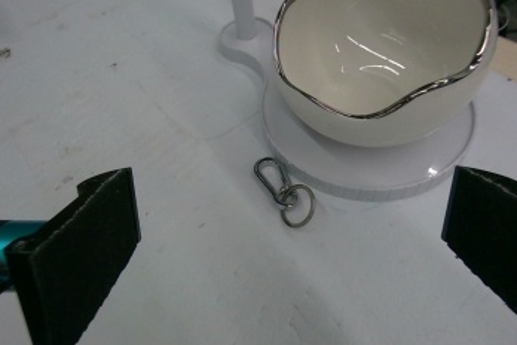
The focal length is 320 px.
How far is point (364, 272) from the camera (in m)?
0.201
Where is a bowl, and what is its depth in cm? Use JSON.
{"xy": [384, 51], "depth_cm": 24.6}
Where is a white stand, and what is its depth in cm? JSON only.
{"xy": [357, 173], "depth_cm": 22.6}
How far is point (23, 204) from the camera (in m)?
0.263
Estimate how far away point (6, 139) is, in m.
0.309
